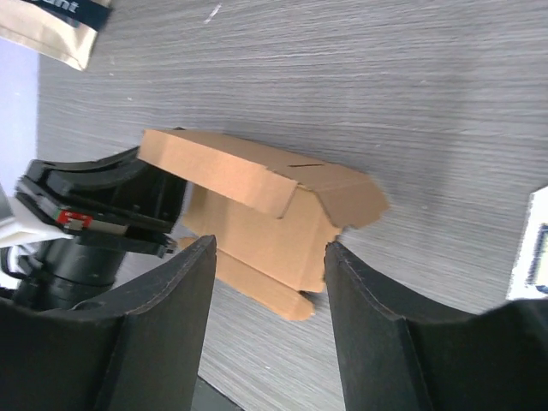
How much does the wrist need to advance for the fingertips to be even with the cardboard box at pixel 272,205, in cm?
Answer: Roughly 4 cm.
